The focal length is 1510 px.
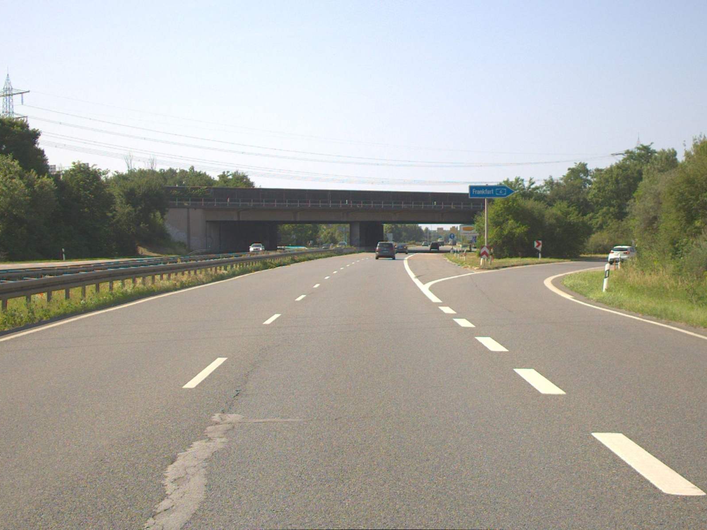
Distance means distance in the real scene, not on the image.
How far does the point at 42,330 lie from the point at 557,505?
16.8 m

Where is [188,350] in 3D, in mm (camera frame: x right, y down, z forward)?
(-2269, 1165, 20877)

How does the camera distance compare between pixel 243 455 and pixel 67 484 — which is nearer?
pixel 67 484

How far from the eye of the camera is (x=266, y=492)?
30.5 feet

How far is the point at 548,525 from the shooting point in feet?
27.0

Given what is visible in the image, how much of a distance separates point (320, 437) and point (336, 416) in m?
1.52

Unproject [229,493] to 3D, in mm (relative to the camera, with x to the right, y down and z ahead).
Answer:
(-755, 1387, 9273)

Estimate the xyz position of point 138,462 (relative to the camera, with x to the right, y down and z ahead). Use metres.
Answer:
(-1.48, 1.35, 10.44)

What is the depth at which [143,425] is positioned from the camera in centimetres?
1249

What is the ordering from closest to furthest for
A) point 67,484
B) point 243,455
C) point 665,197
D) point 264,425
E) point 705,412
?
point 67,484 → point 243,455 → point 264,425 → point 705,412 → point 665,197

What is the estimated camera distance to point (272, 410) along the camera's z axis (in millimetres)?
13919

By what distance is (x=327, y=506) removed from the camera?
8816 mm

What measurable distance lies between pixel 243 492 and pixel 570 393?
7053mm

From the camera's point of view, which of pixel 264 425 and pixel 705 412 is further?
pixel 705 412

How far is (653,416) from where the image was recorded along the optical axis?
1368cm

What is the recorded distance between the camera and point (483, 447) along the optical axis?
11.5 meters

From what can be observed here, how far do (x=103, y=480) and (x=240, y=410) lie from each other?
4.43 m

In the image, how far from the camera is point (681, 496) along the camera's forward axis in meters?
9.32

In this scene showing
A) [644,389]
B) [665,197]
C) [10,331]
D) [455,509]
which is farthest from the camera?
[665,197]

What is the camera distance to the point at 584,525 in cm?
839

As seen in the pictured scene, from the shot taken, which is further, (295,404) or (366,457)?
(295,404)

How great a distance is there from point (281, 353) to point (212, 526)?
12.2 metres

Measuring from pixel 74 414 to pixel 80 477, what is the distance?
368 cm
